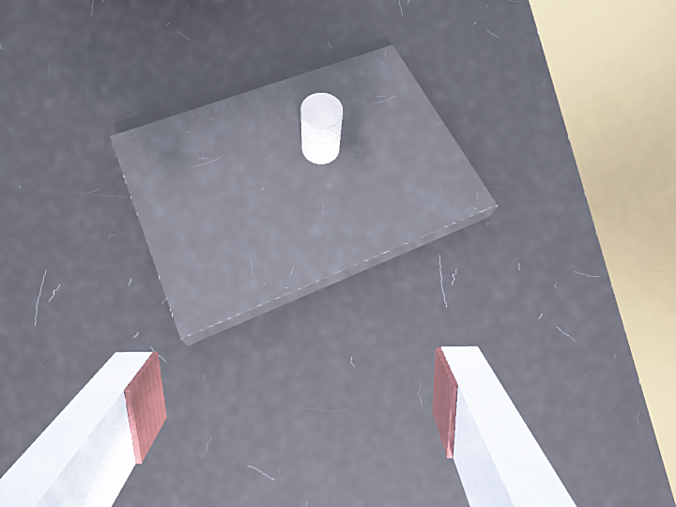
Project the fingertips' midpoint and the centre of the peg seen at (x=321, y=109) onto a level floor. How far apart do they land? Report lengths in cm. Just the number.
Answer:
15.4
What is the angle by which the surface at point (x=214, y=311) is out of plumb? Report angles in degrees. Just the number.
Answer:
90
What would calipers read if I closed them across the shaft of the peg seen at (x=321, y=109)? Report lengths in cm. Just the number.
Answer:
2.3
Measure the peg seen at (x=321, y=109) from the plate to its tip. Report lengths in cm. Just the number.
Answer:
3.6
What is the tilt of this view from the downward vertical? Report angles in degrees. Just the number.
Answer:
22
